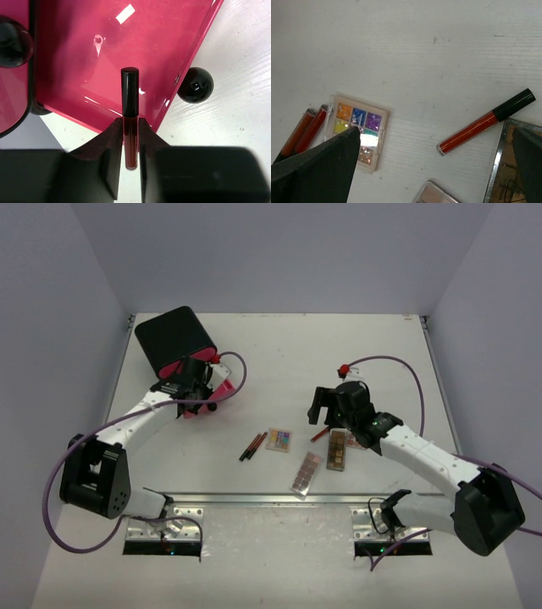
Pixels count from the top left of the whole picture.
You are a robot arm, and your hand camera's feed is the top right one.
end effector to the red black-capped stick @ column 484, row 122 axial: 0.060m
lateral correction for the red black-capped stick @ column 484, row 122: right
